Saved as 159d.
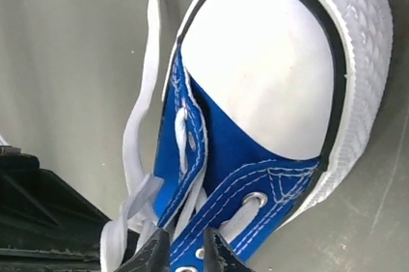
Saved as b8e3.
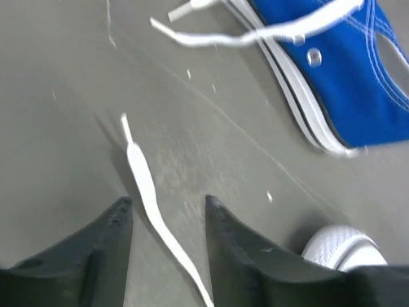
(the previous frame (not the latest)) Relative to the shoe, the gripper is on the left.
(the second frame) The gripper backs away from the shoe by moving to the left.
